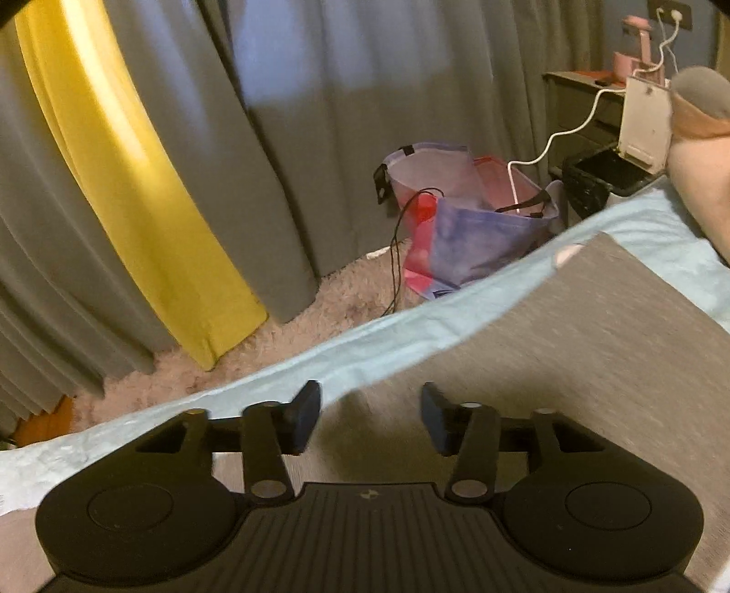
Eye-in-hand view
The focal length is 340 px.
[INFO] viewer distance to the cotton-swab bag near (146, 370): Can't see any cotton-swab bag
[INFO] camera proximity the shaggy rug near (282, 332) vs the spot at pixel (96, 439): The spot at pixel (96, 439)
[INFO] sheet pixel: (319, 356)
